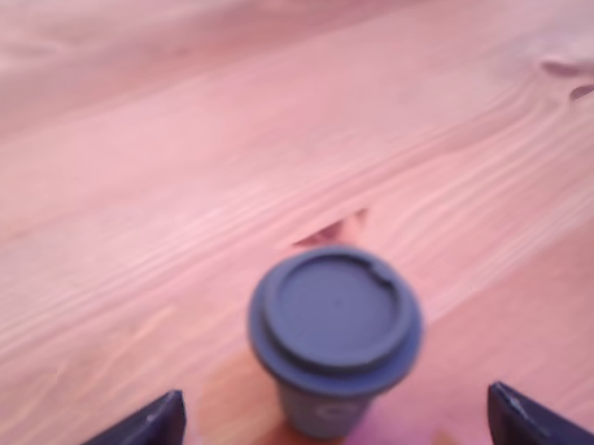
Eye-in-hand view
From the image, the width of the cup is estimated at 0.034 meters.
